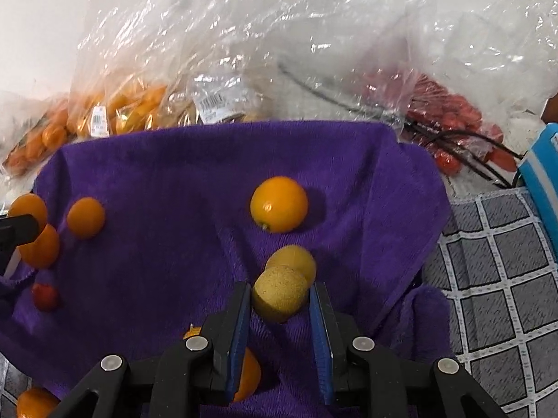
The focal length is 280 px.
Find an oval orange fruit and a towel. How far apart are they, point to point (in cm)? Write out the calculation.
Oval orange fruit: pixel (278, 206), depth ~ 16.0 cm
Towel: pixel (174, 245), depth ~ 18.0 cm
Offset in the image plane ~ 7.4 cm
Depth offset = 18.0 - 16.0 = 2.0 cm
Distance = sqrt(offset in the image plane**2 + depth offset**2) = sqrt(7.4**2 + 2.0**2) = 7.7 cm
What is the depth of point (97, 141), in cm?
22.3
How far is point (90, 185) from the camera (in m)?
0.229
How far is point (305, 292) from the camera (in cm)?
11.1
